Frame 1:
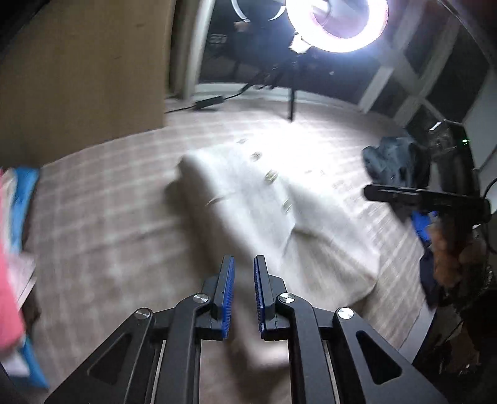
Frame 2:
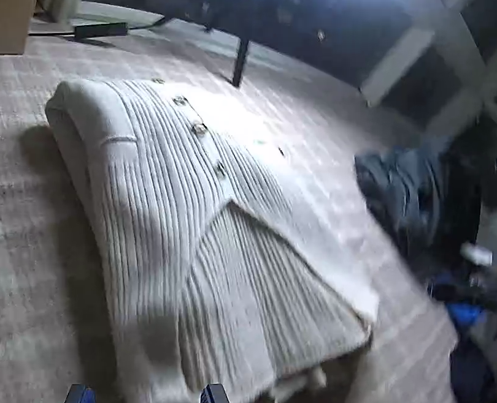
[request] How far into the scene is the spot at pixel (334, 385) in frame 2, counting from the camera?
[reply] Depth: 260 mm.
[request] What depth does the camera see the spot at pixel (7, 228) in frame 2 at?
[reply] Close to 188 mm.
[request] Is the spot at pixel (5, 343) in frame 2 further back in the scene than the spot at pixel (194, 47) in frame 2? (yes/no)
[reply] no
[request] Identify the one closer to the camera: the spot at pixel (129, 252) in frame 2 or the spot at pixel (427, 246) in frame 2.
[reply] It's the spot at pixel (129, 252) in frame 2.
